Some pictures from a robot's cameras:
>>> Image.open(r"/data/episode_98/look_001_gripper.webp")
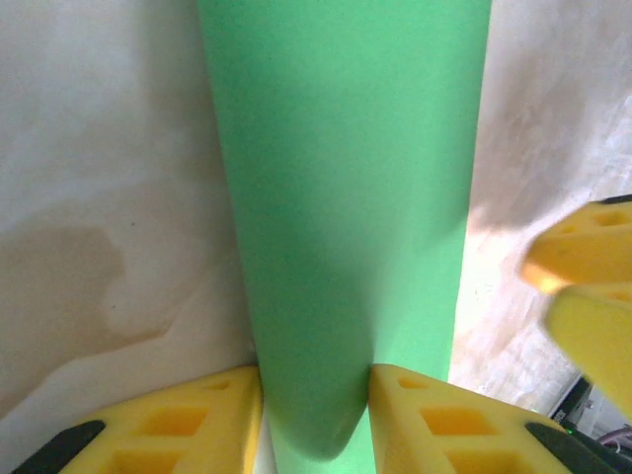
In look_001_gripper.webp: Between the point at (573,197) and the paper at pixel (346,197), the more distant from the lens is the point at (573,197).
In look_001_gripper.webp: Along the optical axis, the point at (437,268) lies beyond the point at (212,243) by 5.2 centimeters.
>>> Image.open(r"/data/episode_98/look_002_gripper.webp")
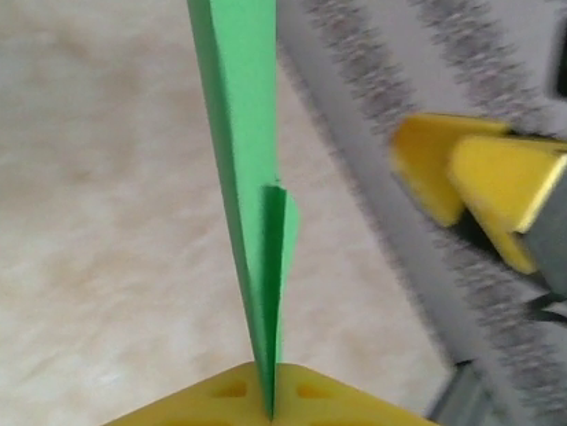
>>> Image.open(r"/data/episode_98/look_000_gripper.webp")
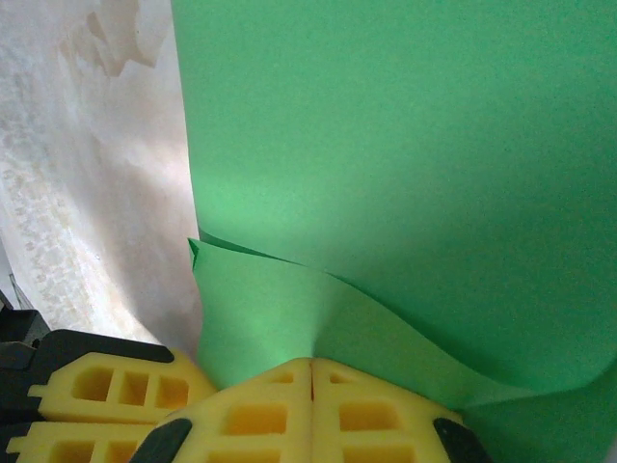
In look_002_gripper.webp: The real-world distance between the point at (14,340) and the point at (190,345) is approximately 13.5 centimeters.
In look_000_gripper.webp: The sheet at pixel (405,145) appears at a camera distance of 5.9 centimeters.
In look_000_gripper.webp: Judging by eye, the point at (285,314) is 9.3 centimeters from the camera.
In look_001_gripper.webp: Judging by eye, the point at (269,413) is 9.6 centimeters from the camera.
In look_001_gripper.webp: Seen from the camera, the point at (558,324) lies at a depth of 10.3 centimeters.
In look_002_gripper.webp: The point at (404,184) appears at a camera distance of 75.1 centimeters.
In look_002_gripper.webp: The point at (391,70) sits 72.7 centimeters from the camera.
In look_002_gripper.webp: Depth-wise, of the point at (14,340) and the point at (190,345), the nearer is the point at (14,340).
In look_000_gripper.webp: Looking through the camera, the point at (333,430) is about 6.1 centimeters away.
